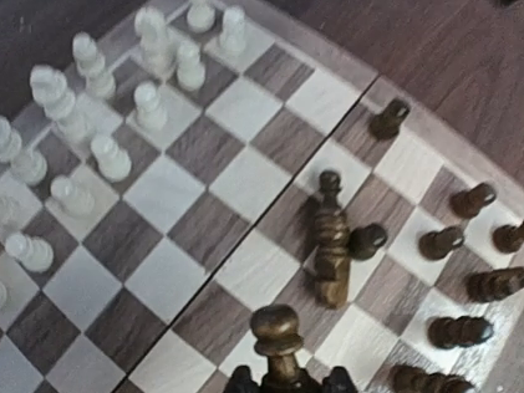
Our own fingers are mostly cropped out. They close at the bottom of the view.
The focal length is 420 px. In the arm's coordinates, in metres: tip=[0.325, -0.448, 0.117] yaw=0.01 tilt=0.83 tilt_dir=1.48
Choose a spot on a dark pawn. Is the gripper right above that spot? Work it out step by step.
Dark pawn: pixel (290, 392)
Where the gripper would land: (291, 386)
Offset right in the image ≈ -0.001 m
Offset up in the image ≈ -0.001 m
Image right, in the arm's axes = (cos(yaw), sin(yaw)) = (cos(0.01), sin(0.01)) = (1.000, 0.010)
Image up, in the arm's axes = (-sin(yaw), cos(yaw)) = (-0.010, 1.000)
Move = offset right × image right + offset up × image up = -0.001 × (1.000, 0.010) + (-0.001) × (-0.010, 1.000) = (-0.001, -0.001) m
New position = tip + move = (0.325, -0.448) + (-0.001, -0.001) = (0.324, -0.449) m
Length of the move = √((-0.001)² + (-0.001)²) = 0.001 m
Lined up (within 0.02 m)? 0.001 < 0.02, so yes
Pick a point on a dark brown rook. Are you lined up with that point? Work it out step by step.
Dark brown rook: pixel (508, 238)
Where the gripper would land: (291, 386)
Offset right in the image ≈ 0.124 m
Offset up in the image ≈ 0.056 m
Image right, in the arm's axes = (cos(yaw), sin(yaw)) = (cos(0.01), sin(0.01)) = (1.000, 0.010)
Image up, in the arm's axes = (-sin(yaw), cos(yaw)) = (-0.010, 1.000)
Move = offset right × image right + offset up × image up = 0.124 × (1.000, 0.010) + 0.056 × (-0.010, 1.000) = (0.123, 0.057) m
New position = tip + move = (0.325, -0.448) + (0.123, 0.057) = (0.448, -0.391) m
Length of the move = √(0.123² + 0.057²) = 0.136 m
Lined up (within 0.02 m)? 0.136 ≥ 0.02, so no
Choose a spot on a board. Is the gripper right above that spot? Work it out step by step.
Board: pixel (110, 352)
Where the gripper would land: (291, 386)
Offset right in the image ≈ -0.073 m
Offset up in the image ≈ 0.000 m
Image right, in the arm's axes = (cos(yaw), sin(yaw)) = (cos(0.01), sin(0.01)) = (1.000, 0.010)
Image up, in the arm's axes = (-sin(yaw), cos(yaw)) = (-0.010, 1.000)
Move = offset right × image right + offset up × image up = -0.073 × (1.000, 0.010) + 0.000 × (-0.010, 1.000) = (-0.073, -0.001) m
New position = tip + move = (0.325, -0.448) + (-0.073, -0.001) = (0.252, -0.449) m
Length of the move = √((-0.073)² + (-0.001)²) = 0.073 m
Lined up (within 0.02 m)? 0.073 ≥ 0.02, so no
